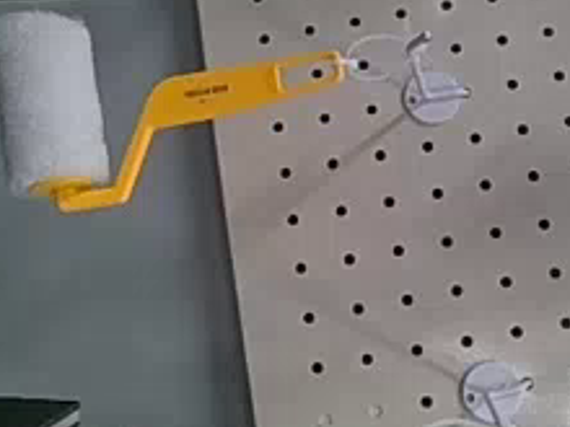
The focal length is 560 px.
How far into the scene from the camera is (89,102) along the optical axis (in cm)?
26.6

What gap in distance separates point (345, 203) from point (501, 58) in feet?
0.431

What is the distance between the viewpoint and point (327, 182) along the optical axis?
33.8cm

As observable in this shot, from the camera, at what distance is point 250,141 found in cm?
34.9

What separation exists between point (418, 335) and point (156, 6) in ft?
0.940

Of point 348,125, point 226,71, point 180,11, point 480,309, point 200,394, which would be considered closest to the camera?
point 226,71

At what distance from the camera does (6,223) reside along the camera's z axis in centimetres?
40.4

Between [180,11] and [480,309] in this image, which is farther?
[180,11]

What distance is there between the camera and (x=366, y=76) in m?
0.341

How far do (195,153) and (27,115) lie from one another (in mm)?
143

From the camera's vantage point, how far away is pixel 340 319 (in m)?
0.327

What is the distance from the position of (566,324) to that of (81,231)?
1.030ft

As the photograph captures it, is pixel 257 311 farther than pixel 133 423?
No

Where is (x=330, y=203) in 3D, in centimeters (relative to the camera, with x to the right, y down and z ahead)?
(2.8, -0.6, 33.6)

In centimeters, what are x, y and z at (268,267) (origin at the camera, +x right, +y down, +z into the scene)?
(-0.9, 3.2, 33.8)

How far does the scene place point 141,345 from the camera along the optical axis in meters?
0.378

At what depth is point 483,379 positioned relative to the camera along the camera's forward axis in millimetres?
308

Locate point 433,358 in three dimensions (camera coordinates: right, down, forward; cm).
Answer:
(8.6, 8.3, 31.5)

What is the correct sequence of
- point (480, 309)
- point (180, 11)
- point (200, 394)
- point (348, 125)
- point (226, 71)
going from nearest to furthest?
point (226, 71), point (480, 309), point (348, 125), point (200, 394), point (180, 11)

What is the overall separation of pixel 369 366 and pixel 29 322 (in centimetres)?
22.8

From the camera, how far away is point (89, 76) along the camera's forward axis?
10.62 inches

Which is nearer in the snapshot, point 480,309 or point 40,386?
point 480,309

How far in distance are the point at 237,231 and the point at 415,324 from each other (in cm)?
11.9
